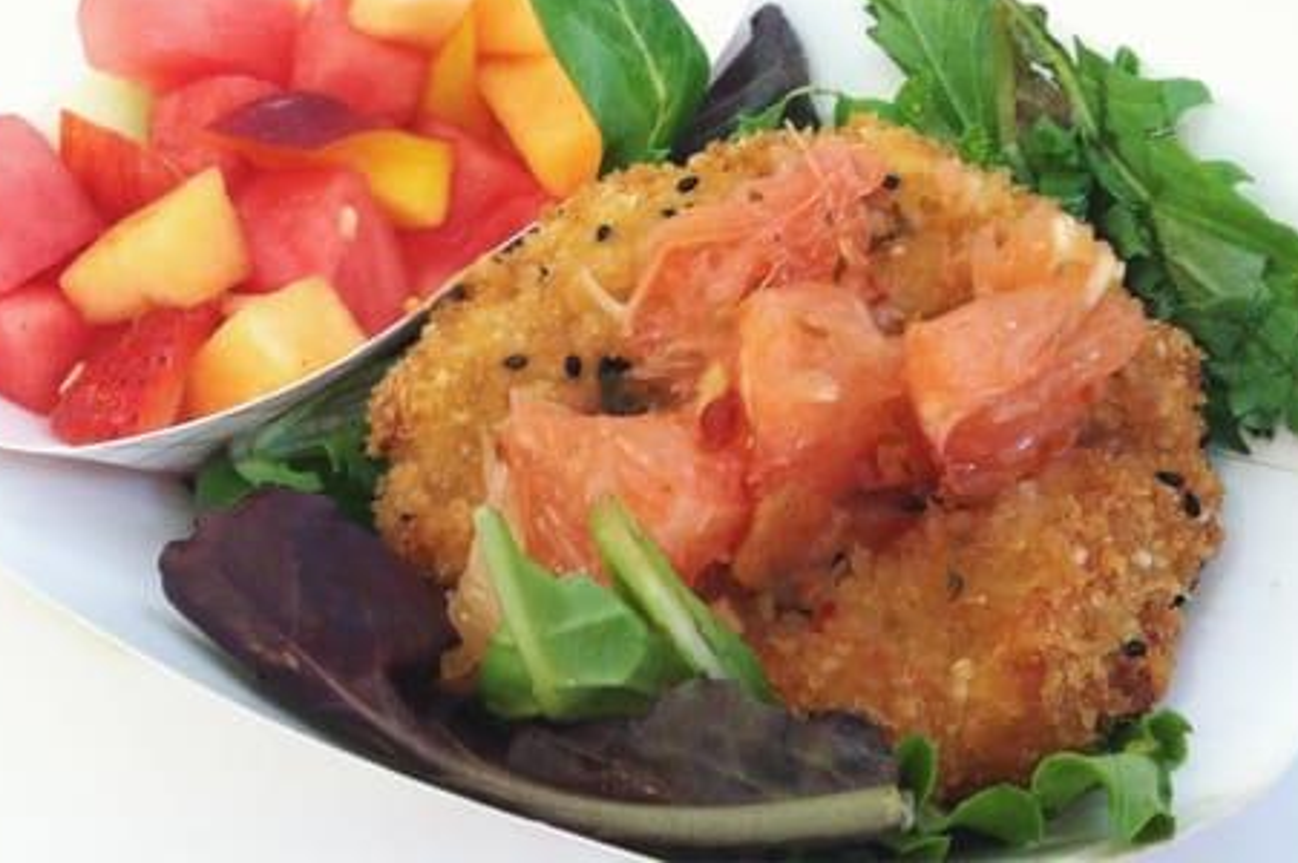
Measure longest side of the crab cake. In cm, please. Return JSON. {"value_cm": 9.4}
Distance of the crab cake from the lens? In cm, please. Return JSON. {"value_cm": 33.3}
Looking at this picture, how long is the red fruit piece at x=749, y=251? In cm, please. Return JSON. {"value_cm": 3.8}
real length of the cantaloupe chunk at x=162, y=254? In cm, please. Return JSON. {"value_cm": 2.4}
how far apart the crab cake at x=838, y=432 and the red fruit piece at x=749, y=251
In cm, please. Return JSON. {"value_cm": 2.9}
